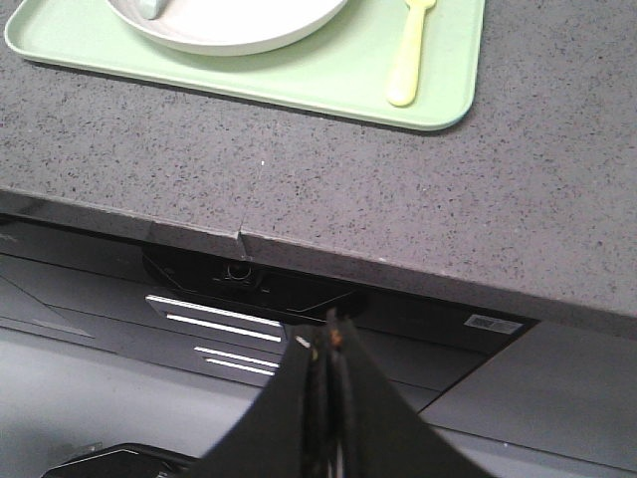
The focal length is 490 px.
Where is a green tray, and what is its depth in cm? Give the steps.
Location: (332, 72)
Endpoints: (62, 65), (476, 65)
Size in pixels = 476 - 62 = 414 px
Physical size ≈ 32.3 cm
Distance = focal length × physical size / size in pixels = 490 × 32.3 / 414 = 38.2 cm
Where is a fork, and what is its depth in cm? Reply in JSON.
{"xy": [403, 75], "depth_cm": 38.1}
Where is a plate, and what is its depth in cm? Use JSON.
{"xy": [204, 27], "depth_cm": 41.2}
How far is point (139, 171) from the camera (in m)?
0.350
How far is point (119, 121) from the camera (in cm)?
37.1
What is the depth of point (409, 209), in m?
0.333
